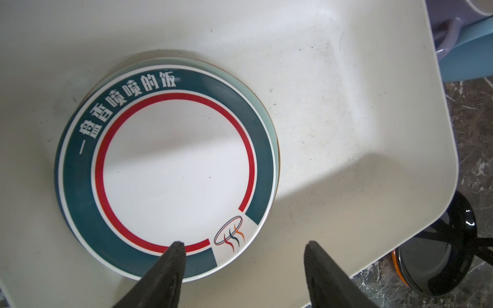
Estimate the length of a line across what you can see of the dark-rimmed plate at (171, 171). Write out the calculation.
Real size ~ 18.5 cm
Opposite edges: (55, 164), (278, 173)
Size in the image = sqrt((278 - 55)**2 + (173 - 164)**2) = 223 px
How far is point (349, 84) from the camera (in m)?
0.228
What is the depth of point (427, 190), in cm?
18.5
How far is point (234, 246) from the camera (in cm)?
16.6
